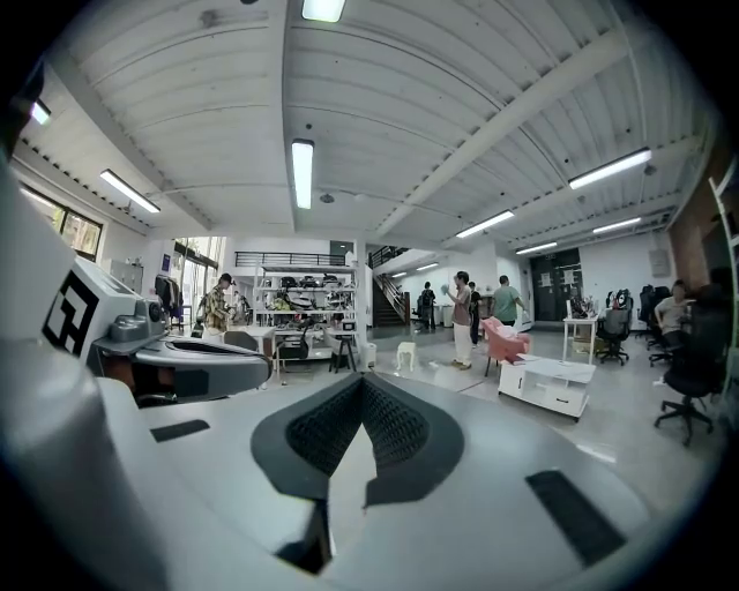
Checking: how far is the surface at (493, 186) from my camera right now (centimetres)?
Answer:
Its depth is about 211.7cm.
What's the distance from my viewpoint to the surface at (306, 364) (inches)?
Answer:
Maybe 119.6in.
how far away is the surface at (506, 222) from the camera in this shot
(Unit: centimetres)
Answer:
Close to 312.8cm.
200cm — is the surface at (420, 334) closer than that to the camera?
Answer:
no
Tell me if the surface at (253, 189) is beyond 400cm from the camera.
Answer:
no
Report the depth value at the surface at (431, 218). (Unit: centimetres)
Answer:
Approximately 338.2cm.
